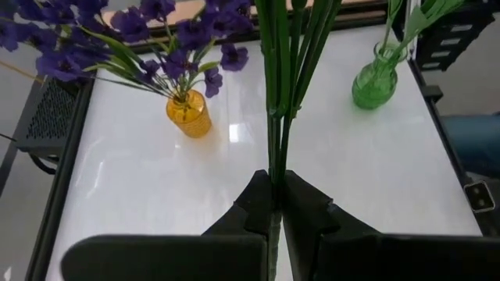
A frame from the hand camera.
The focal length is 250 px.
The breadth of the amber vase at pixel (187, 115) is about 6.6 centimetres.
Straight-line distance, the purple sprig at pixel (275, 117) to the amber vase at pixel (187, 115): 36.4 centimetres.
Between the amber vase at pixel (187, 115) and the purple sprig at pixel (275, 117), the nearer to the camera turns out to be the purple sprig.
